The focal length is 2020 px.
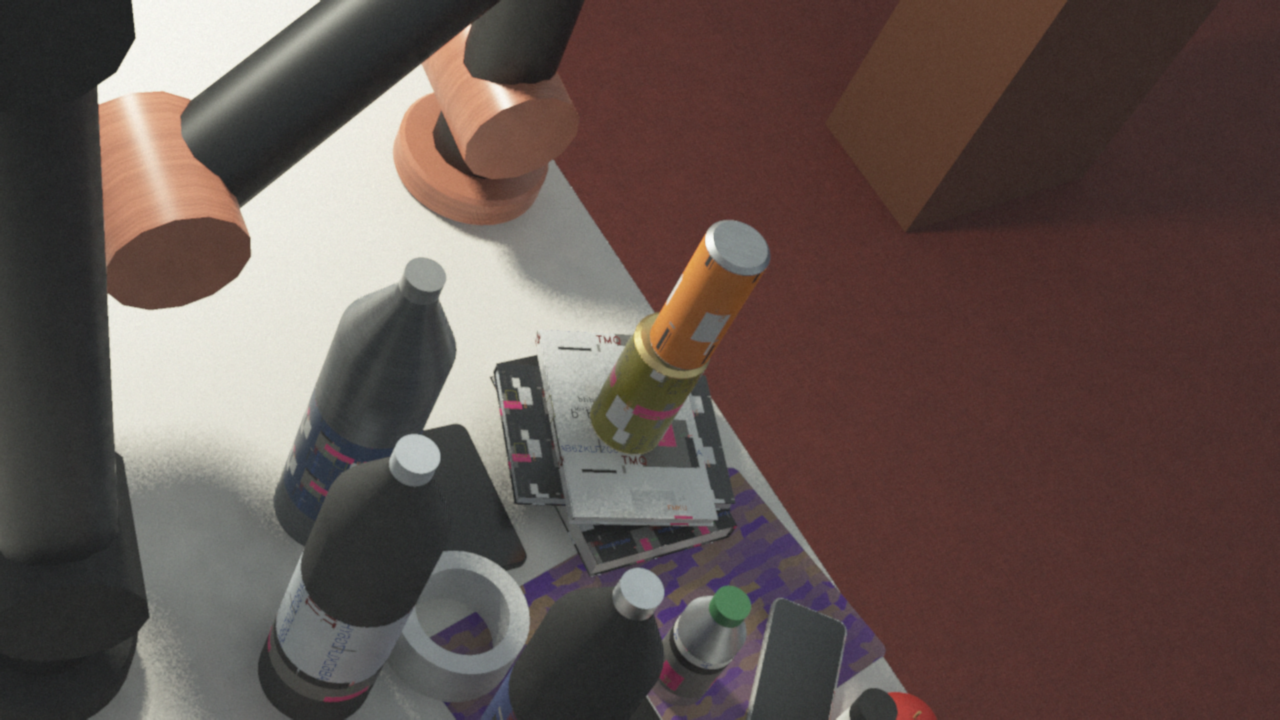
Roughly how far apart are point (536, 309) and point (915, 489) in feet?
3.766

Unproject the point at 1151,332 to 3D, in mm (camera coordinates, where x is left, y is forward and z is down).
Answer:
(-814, 3207, -44)

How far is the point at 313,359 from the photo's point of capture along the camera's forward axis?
171.1 centimetres

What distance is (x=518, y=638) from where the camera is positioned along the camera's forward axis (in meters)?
1.562

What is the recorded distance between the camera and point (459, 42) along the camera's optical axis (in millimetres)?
1783

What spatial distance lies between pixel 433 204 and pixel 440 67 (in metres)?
0.129

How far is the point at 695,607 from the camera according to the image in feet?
5.171

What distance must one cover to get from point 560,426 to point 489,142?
0.876ft

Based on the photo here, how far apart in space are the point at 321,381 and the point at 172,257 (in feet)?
0.458

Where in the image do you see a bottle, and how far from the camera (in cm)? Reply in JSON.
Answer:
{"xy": [356, 584], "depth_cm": 135.7}

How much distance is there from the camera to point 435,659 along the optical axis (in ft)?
5.008

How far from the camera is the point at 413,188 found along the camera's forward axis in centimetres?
184.7

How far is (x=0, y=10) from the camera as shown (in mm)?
867

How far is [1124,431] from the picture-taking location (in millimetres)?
3055

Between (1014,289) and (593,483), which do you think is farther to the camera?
(1014,289)

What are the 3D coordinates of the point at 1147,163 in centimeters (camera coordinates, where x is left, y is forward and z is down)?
(-87.1, 345.7, -33.7)

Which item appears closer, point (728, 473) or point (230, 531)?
point (230, 531)

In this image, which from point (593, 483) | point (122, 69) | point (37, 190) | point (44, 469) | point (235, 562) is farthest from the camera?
point (122, 69)
